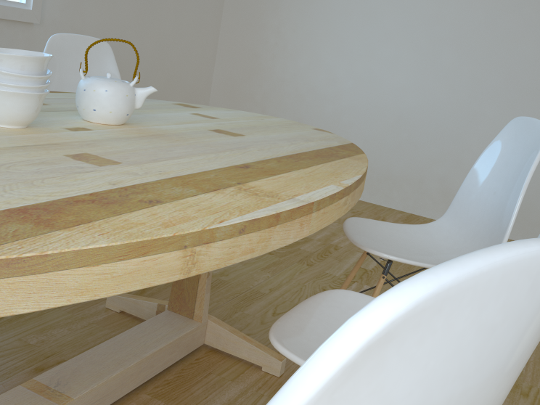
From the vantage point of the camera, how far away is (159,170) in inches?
46.3

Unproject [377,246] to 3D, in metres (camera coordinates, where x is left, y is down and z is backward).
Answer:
(-0.31, 0.13, -1.90)

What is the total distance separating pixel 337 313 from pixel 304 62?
141 inches

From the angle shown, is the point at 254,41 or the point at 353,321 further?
the point at 254,41

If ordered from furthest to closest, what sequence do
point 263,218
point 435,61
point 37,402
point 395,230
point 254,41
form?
point 254,41, point 435,61, point 395,230, point 37,402, point 263,218

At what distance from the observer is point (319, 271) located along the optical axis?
3014 mm

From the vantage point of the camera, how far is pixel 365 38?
447 cm

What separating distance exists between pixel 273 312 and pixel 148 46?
7.92 feet

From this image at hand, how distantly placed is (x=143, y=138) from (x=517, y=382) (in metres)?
1.57

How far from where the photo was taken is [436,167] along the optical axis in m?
4.39

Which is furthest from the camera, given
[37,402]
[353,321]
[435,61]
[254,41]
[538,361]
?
[254,41]

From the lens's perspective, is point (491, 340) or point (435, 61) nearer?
point (491, 340)

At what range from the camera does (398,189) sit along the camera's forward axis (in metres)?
4.53

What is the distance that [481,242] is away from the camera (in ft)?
6.30

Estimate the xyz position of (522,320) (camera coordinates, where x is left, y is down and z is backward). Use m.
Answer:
(-0.14, 0.07, -0.37)

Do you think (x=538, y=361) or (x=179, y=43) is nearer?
(x=538, y=361)

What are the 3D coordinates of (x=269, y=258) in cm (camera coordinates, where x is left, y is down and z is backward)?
(0, 26, -308)

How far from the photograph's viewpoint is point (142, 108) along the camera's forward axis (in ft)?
6.53

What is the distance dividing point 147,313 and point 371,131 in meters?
2.75

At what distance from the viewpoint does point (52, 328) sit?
81.8 inches

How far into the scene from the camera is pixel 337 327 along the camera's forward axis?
1.31 meters

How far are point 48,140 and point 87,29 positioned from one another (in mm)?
2638

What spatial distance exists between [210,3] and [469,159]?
221 centimetres
